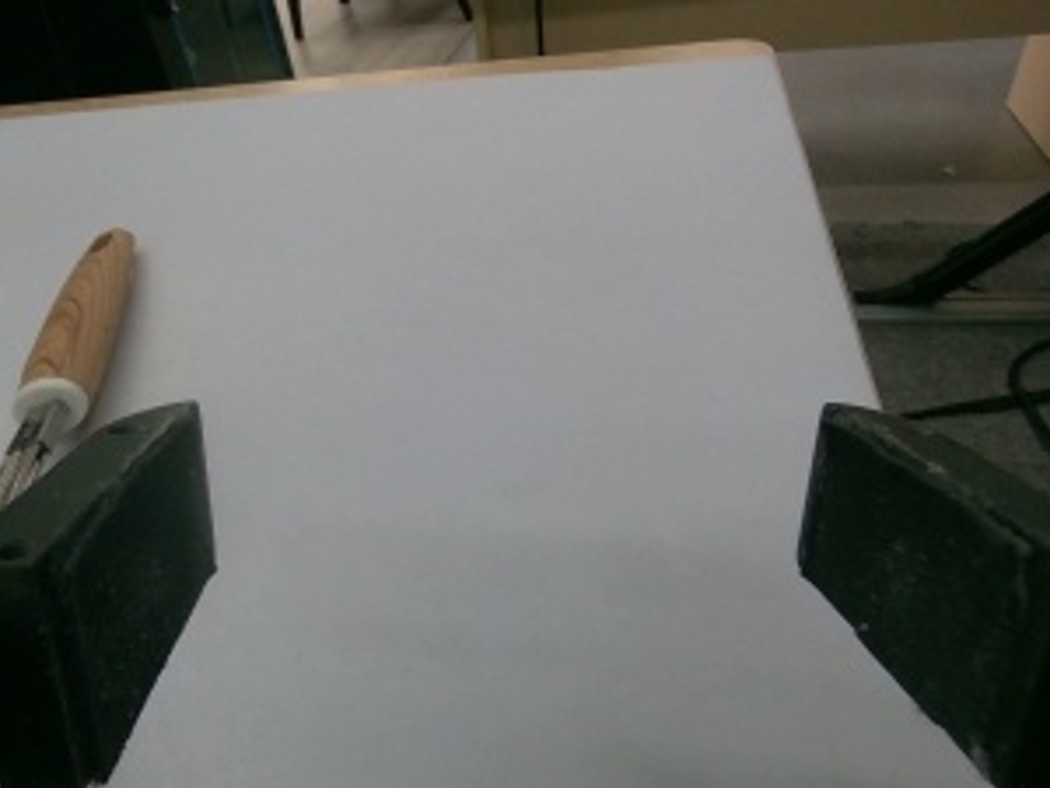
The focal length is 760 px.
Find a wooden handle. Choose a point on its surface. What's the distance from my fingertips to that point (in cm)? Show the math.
Where the fingertips would meet: pixel (523, 478), depth ≈ 11.2 cm
Wooden handle: pixel (82, 323), depth ≈ 23.1 cm
Ahead = object depth − fingertip depth = 23.1 − 11.2 = 11.9 cm
Right of the fingertips ≈ -12.5 cm
Down from the fingertips ≈ -3.8 cm
Total distance = √(ahead² + right² + down²) = √(11.9² + (-12.5)² + (-3.8)²) = 17.7 cm
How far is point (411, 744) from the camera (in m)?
0.137
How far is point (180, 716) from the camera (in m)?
0.148
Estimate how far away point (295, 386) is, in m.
0.222
